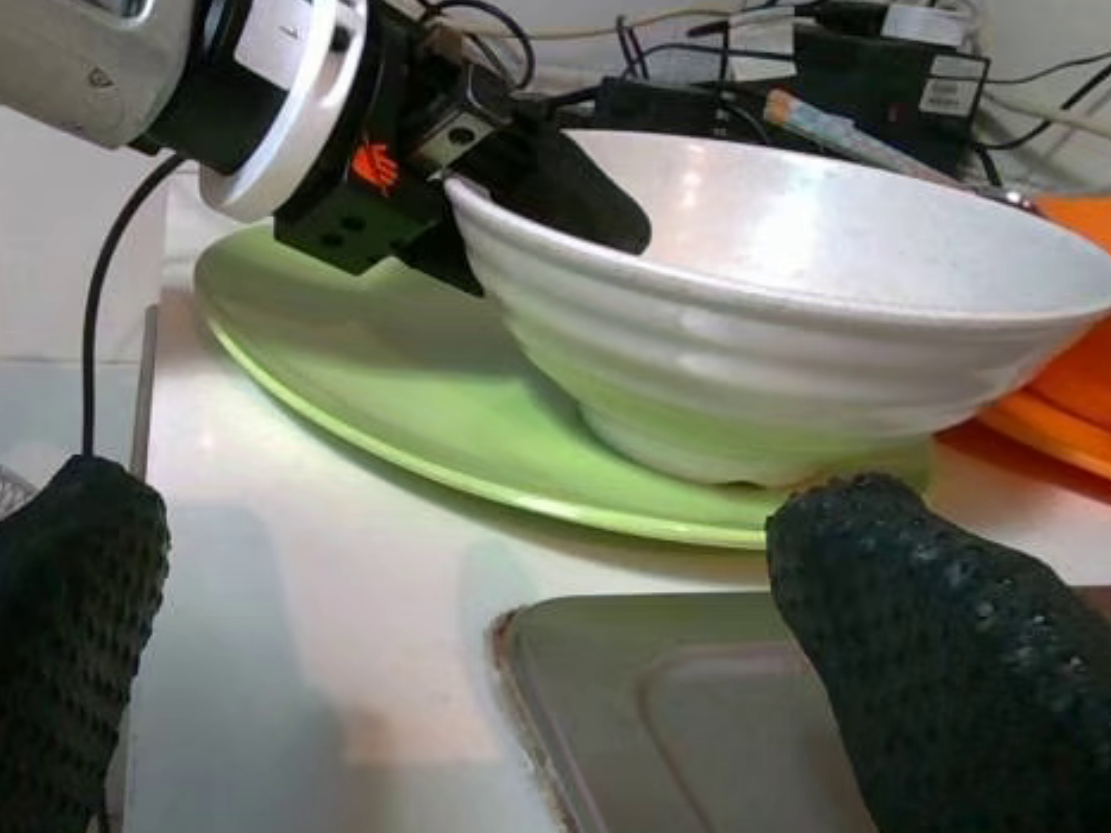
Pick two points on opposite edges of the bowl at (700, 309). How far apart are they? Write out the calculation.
Actual span ≈ 11.8 cm
Edge pixels: (478, 276), (1043, 361)
Span in the image = sqrt((1043 - 478)^2 + (361 - 276)^2) = 571 px
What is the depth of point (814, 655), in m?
0.092
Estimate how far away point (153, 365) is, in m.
0.284
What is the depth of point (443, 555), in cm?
20.8
